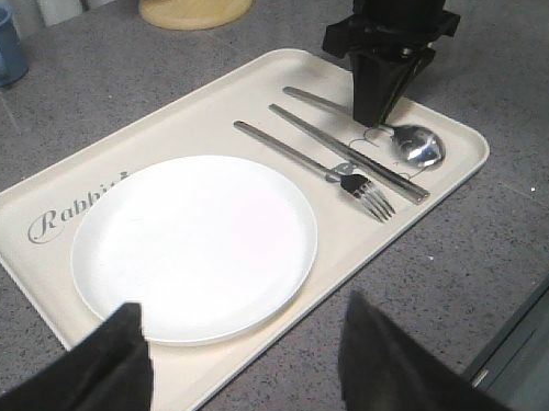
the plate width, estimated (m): 0.180
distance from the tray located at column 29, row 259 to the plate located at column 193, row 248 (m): 0.129
